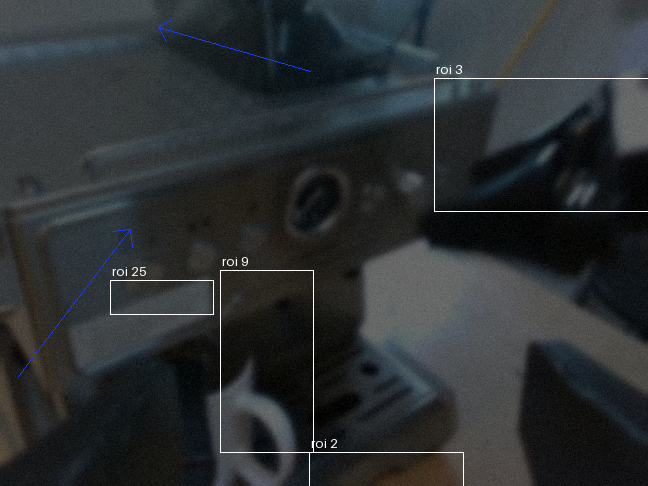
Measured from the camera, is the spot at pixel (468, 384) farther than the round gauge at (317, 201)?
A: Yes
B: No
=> A
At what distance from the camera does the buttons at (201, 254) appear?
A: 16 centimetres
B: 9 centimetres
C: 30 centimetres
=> C
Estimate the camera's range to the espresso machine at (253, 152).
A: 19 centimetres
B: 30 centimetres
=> B
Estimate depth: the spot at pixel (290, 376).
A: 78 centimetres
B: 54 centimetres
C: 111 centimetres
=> B
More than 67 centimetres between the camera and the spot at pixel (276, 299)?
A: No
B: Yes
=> A
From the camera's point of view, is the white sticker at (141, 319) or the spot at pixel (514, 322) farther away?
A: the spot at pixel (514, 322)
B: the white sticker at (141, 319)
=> A
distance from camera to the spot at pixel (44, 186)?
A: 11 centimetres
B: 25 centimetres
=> B
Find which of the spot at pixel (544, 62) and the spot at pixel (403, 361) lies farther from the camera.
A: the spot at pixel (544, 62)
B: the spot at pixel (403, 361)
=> A
